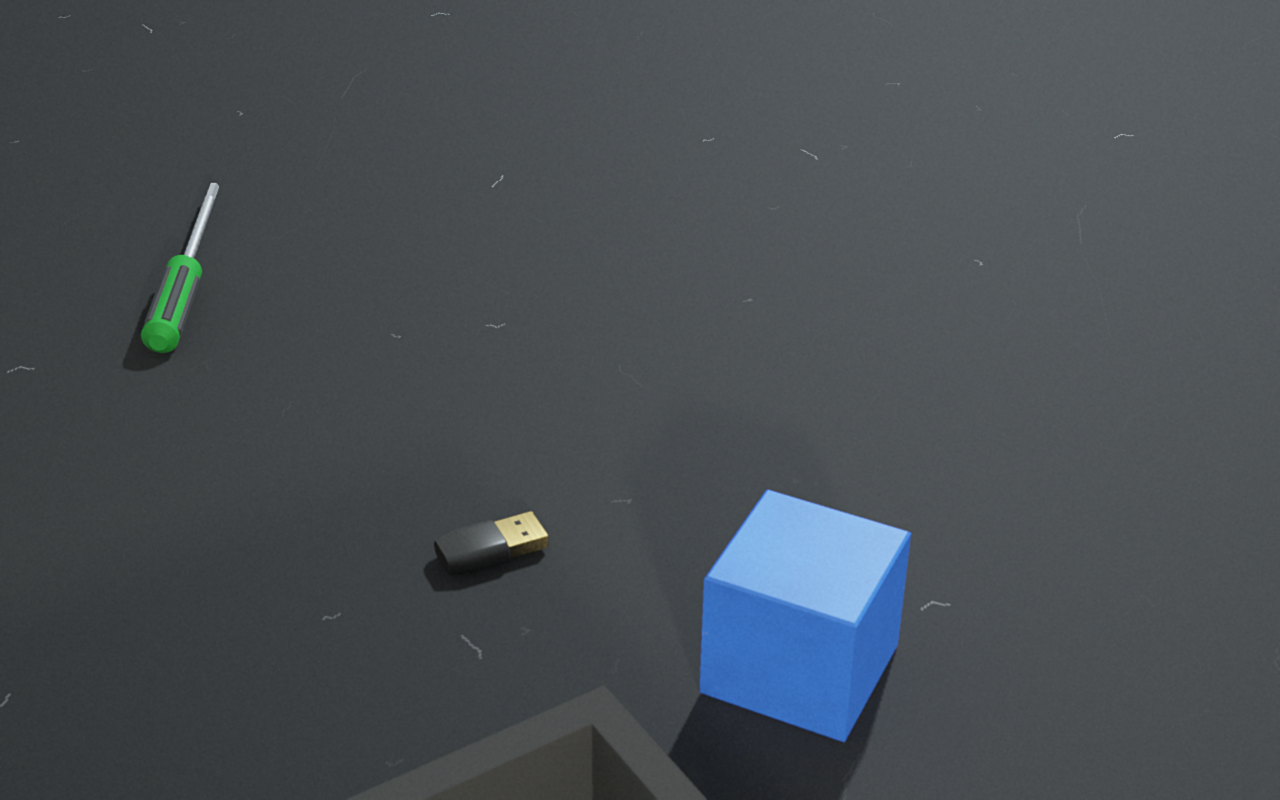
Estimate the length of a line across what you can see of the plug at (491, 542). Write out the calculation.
Physical size ≈ 3.1 cm
Edges: (438, 558), (542, 528)
Apparent size = √((542 − 438)² + (558 − 528)²) = 108 px
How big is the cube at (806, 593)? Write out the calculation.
Physical size ≈ 5.4 cm
Edges: (770, 715), (831, 509)
Apparent size = √((831 − 770)² + (715 − 509)²) = 215 px
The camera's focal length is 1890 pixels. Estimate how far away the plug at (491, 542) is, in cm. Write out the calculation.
Depth = focal length × physical size ÷ apparent size = 1890 × 3.1 ÷ 108 = 54.2 cm
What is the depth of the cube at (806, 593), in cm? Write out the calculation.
Depth = focal length × physical size ÷ apparent size = 1890 × 5.4 ÷ 215 = 47.5 cm
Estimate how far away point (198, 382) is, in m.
0.595
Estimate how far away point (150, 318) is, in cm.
60.3
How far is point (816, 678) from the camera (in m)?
0.462
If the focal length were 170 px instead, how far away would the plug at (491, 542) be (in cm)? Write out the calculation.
Depth = focal length × physical size ÷ apparent size = 170 × 3.1 ÷ 108 = 4.9 cm
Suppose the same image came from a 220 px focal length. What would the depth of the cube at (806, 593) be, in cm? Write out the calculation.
Depth = focal length × physical size ÷ apparent size = 220 × 5.4 ÷ 215 = 5.5 cm
